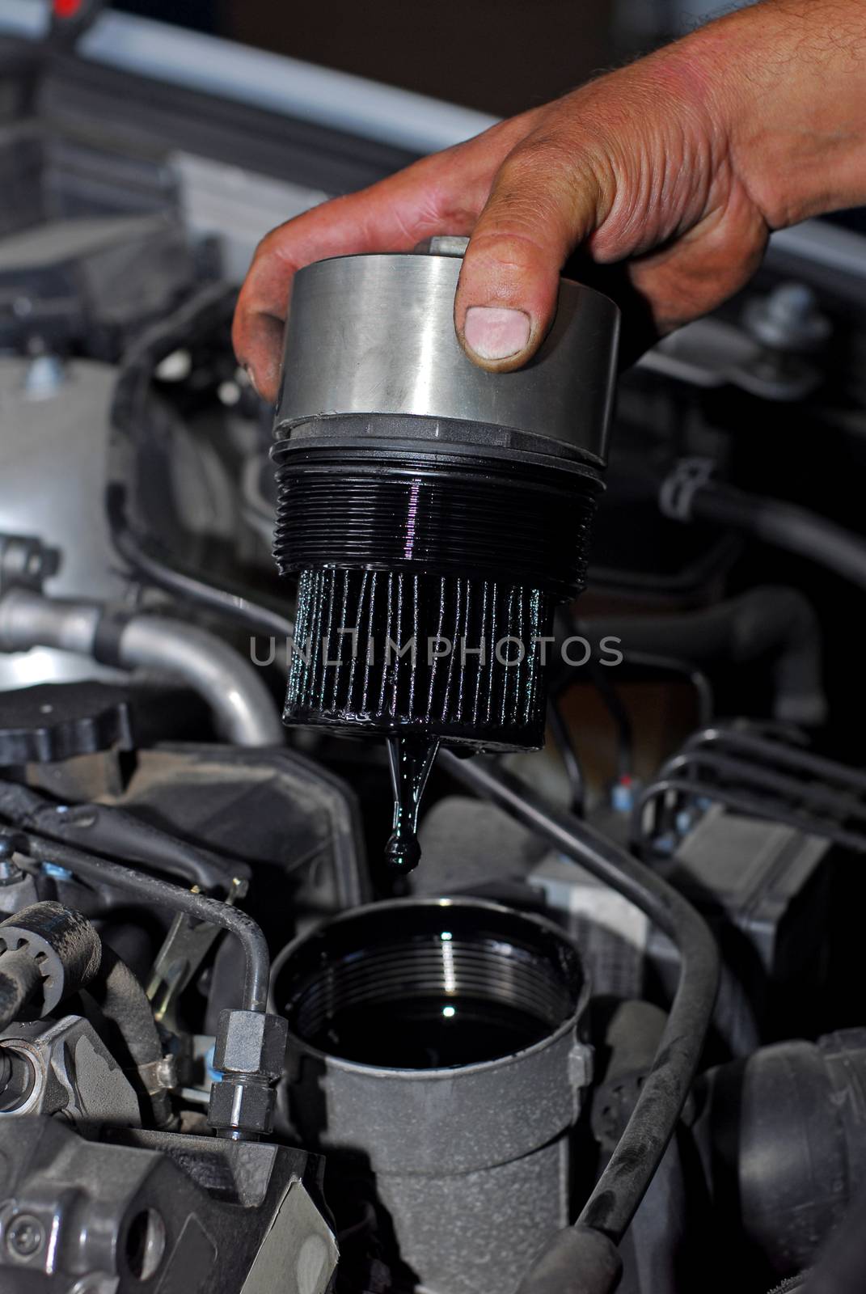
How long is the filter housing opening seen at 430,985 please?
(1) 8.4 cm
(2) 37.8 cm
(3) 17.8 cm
(1)
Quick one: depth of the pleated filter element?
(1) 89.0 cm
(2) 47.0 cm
(2)
